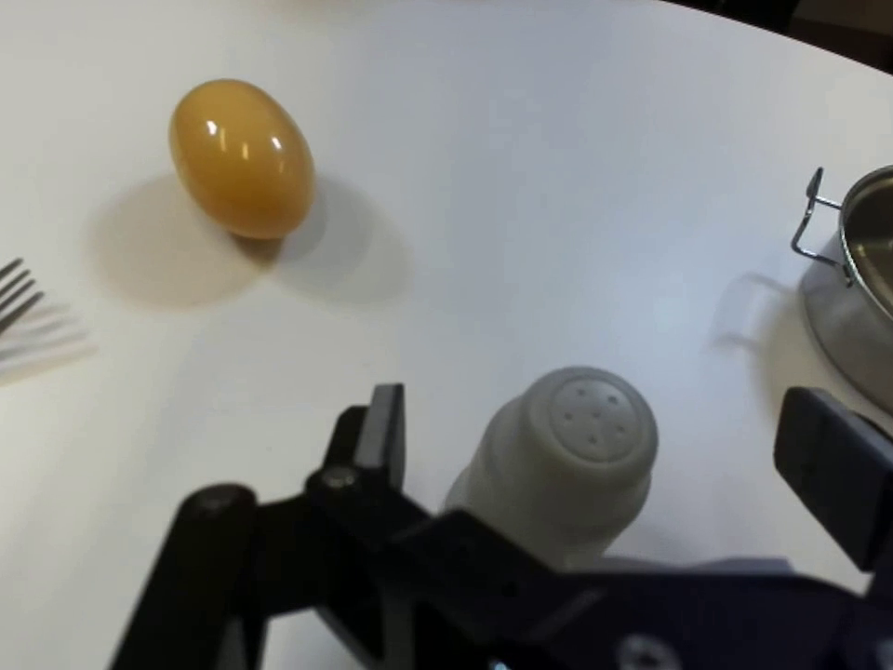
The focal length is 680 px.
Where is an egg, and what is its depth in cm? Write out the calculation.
Pixel: (238, 145)
Edge pixels: (191, 90), (294, 228)
Apparent size = √((294 - 191)² + (228 - 90)²) = 172 px
Actual size ≈ 5.6 cm
Depth = focal length × actual size / apparent size = 680 × 5.6 / 172 = 22.1 cm
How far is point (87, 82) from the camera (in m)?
0.282
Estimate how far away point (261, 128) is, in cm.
21.9
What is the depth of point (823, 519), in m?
0.142
